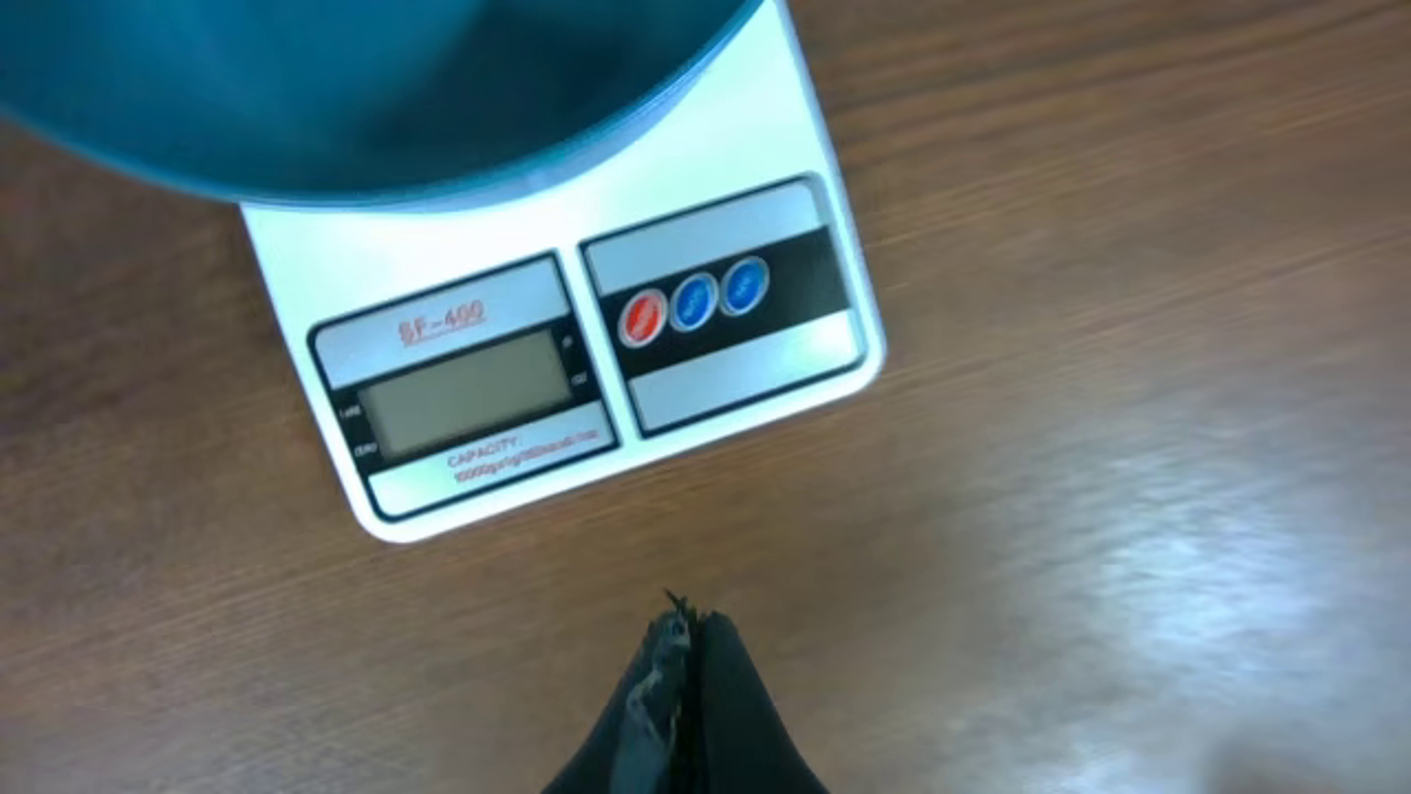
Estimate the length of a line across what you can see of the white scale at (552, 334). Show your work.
Real size ≈ 15.4 cm
Edges: (299, 374), (843, 185)
Size in pixels = sqrt((843 - 299)^2 + (374 - 185)^2) = 576 px
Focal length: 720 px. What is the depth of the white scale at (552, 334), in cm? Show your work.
Depth = focal length * real size / size in pixels = 720 * 15.4 / 576 = 19.2 cm
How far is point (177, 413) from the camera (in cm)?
20.2
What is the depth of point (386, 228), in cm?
18.5
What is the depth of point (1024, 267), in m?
0.224
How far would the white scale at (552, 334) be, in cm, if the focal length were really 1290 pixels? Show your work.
Depth = focal length * real size / size in pixels = 1290 * 15.4 / 576 = 34.5 cm
